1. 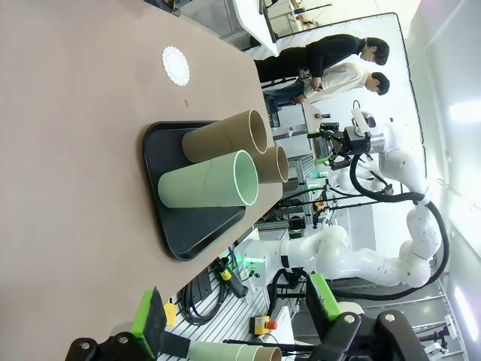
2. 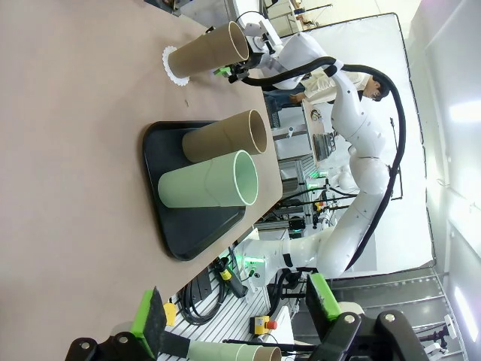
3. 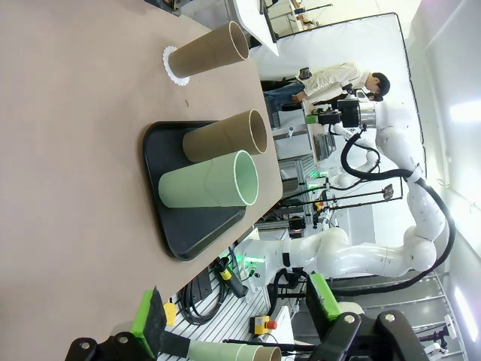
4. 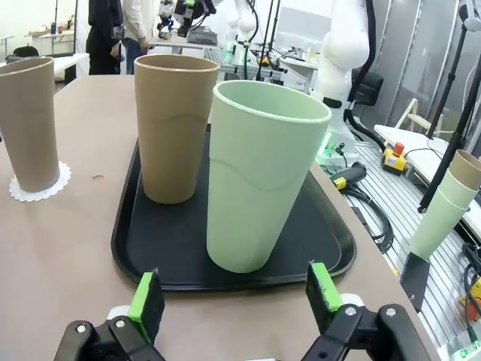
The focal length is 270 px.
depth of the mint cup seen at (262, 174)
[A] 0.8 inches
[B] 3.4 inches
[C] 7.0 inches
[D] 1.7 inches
[C]
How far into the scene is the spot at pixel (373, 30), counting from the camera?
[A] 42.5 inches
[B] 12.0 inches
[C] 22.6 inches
[C]
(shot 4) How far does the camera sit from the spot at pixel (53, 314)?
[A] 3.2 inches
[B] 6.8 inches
[B]
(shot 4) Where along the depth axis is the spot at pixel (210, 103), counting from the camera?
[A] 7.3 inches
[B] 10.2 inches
[B]
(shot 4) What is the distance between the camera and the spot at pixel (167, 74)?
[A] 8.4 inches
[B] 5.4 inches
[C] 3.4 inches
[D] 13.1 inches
[A]
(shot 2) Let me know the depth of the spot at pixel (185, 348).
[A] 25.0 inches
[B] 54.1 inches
[A]
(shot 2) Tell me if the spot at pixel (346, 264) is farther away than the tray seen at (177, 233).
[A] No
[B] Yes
[B]
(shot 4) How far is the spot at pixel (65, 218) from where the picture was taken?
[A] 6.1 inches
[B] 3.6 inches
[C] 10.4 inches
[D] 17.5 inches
[C]
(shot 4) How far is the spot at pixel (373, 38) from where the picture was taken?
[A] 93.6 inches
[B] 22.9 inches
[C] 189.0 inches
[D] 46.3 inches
[B]
